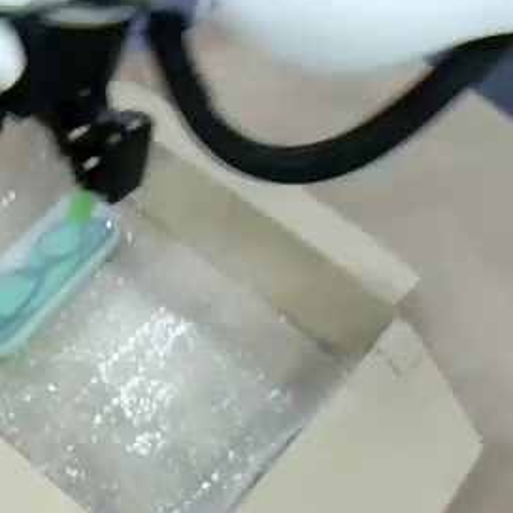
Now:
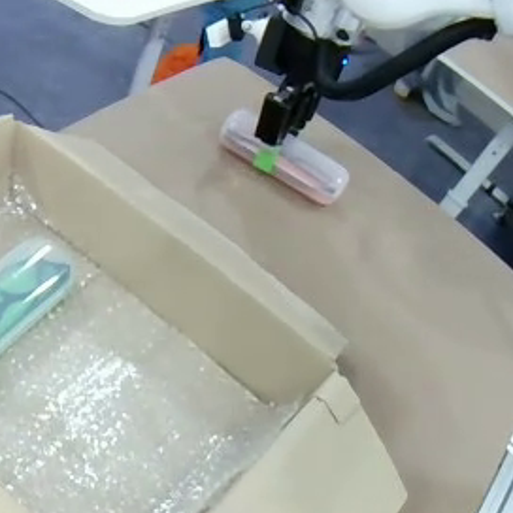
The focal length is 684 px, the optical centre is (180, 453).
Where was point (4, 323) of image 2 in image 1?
[48, 287]
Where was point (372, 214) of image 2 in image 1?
[442, 136]
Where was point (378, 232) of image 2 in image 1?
[449, 157]
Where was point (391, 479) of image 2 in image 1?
[463, 430]
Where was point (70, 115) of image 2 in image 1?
hidden
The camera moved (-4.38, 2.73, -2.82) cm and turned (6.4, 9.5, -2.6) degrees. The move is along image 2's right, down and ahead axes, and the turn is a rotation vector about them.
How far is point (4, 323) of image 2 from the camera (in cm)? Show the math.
In image 1: (48, 287)
Lens distortion: too large to triangulate
Estimated depth: about 53.3 cm
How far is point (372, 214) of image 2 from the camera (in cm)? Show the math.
In image 1: (442, 136)
Lens distortion: too large to triangulate
Estimated depth: about 78.4 cm
